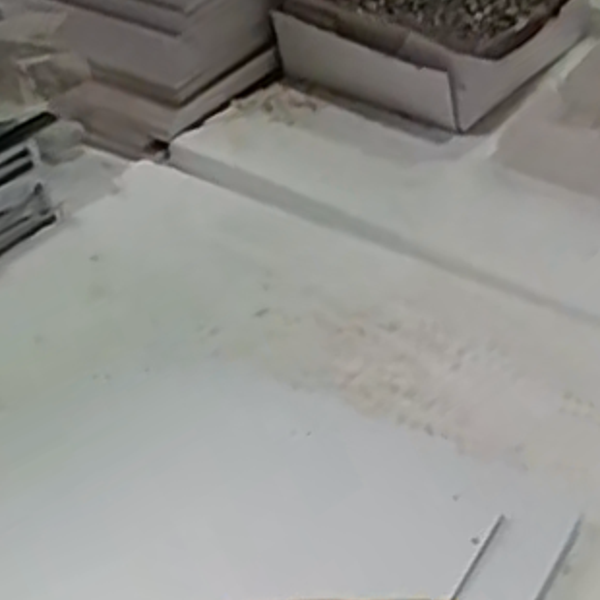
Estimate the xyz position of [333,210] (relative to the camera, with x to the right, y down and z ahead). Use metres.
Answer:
(0.022, -0.058, 0.760)

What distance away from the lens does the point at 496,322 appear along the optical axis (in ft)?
2.131

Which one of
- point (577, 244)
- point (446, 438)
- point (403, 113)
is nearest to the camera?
point (446, 438)

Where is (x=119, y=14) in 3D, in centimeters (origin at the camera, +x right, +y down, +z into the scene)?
(-11.9, -18.8, 78.4)

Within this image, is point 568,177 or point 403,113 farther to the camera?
point 403,113

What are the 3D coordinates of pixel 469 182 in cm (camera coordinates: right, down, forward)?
(11.1, -7.7, 77.5)

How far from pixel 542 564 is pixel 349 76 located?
0.453m

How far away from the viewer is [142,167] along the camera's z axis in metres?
0.762

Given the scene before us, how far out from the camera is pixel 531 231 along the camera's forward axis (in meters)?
0.733

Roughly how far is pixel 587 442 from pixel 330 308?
15.9cm

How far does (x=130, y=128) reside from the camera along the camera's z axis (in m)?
0.807

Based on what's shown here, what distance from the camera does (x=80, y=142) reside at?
817 millimetres

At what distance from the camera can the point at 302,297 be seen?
2.141 ft

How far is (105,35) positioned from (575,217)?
0.332 metres

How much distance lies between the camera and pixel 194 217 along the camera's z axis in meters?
0.709

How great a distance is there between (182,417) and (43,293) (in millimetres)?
145

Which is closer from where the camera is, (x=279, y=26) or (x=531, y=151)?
(x=531, y=151)

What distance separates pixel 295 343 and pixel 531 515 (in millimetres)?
169

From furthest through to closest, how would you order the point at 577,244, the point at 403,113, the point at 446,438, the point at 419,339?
1. the point at 403,113
2. the point at 577,244
3. the point at 419,339
4. the point at 446,438

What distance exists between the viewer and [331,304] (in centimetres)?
64.9

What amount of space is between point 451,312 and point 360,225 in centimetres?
11.8

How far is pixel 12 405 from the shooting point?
0.567m

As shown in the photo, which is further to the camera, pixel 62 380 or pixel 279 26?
pixel 279 26
